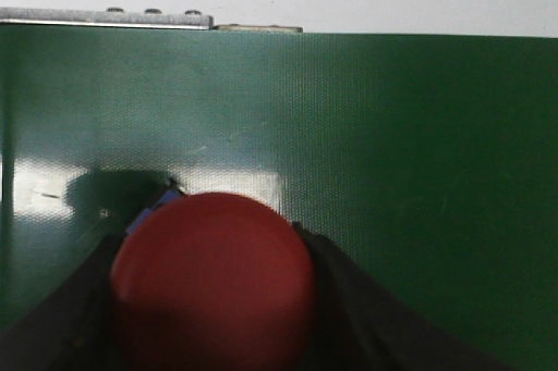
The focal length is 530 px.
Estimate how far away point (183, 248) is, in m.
0.104
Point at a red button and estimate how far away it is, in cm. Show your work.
Position in the image: (215, 286)
Opposite edges: (113, 309), (314, 294)
Span in pixels = √((314 − 113)² + (309 − 294)²) = 202 px
Real span ≈ 4.0 cm
Depth = focal length × real span ÷ span in pixels = 530 × 4.0 ÷ 202 = 10.5 cm
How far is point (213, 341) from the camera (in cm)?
9.9
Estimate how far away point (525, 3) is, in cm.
28.3
